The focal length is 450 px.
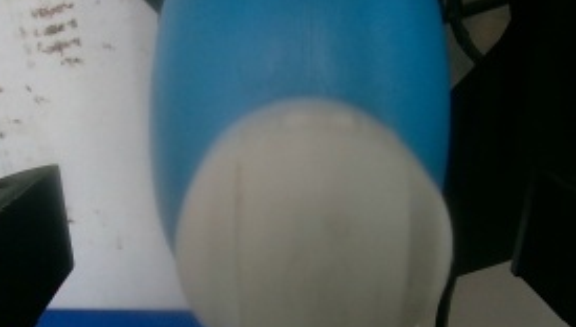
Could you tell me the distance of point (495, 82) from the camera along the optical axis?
1.528ft

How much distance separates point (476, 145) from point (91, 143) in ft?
1.192

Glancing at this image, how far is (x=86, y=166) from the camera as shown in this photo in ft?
1.007

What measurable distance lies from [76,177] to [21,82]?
0.073m

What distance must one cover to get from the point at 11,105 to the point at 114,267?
13.8 centimetres

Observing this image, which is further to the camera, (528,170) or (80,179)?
(528,170)

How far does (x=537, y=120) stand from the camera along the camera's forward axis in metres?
0.435

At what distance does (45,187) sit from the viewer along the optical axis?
85 mm

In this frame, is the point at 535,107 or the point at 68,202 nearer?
the point at 68,202

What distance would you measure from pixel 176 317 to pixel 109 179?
4.55 inches

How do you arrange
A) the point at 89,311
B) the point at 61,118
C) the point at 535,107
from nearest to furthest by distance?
the point at 61,118
the point at 89,311
the point at 535,107

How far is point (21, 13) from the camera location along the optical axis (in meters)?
0.274

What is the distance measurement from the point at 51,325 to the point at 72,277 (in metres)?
0.038

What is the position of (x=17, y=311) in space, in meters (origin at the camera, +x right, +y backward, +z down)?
(-0.048, -0.076, 0.026)

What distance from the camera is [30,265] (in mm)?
80

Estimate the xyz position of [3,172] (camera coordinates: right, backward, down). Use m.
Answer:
(-0.206, -0.308, 0.007)

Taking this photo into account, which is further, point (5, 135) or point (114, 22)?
point (5, 135)

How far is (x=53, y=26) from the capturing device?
0.908ft

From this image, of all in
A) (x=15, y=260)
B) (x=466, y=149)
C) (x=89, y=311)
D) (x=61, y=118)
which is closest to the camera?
(x=15, y=260)

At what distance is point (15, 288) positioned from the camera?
0.076 m

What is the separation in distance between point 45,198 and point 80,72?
23.0cm

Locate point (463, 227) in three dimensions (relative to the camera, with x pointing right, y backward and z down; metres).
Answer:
(0.181, -0.491, 0.067)

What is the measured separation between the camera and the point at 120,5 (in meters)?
0.274
